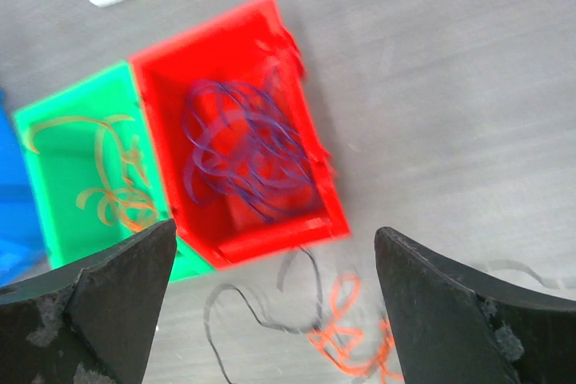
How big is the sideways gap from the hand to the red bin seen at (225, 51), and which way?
0.042 meters to the left
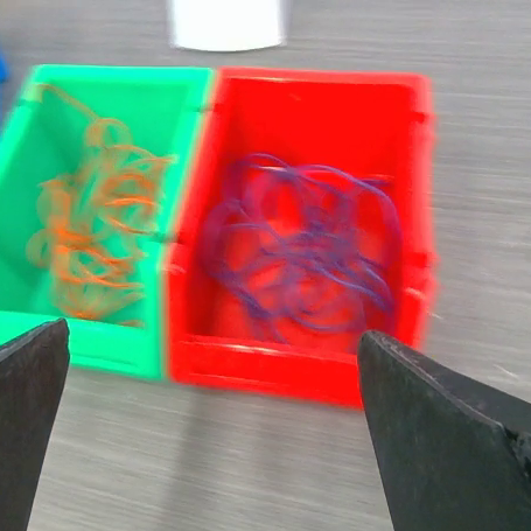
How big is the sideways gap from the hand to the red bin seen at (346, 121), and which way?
0.079 meters to the right
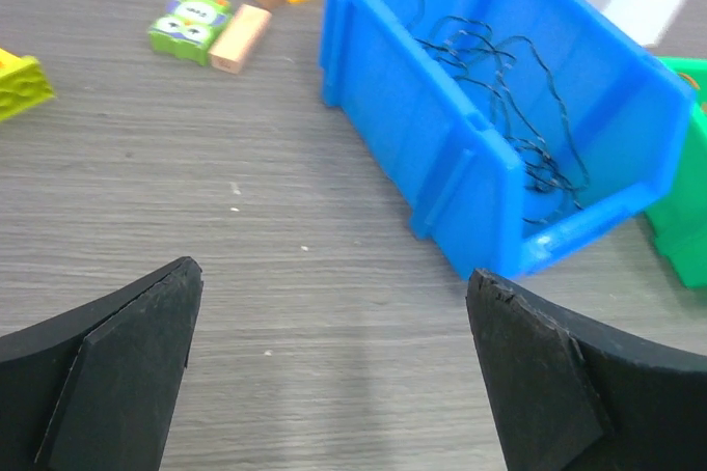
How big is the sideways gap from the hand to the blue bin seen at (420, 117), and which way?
0.050 meters to the right
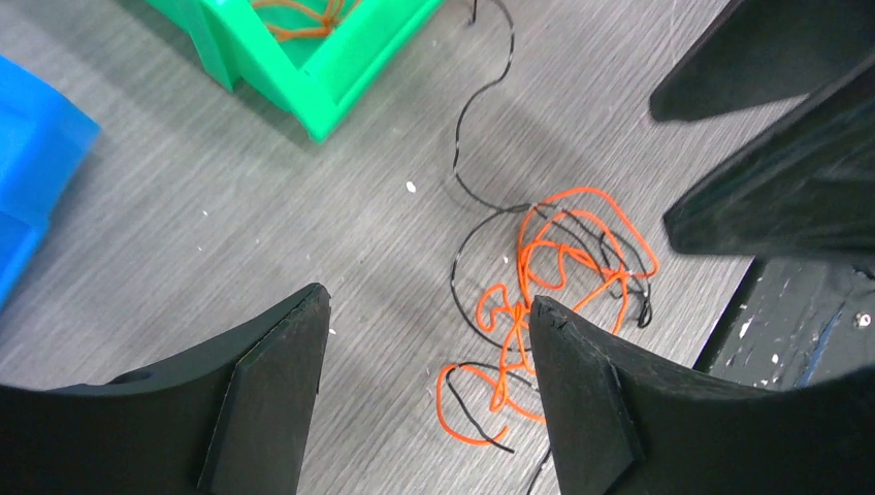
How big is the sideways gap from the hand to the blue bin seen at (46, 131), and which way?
0.125 meters to the left
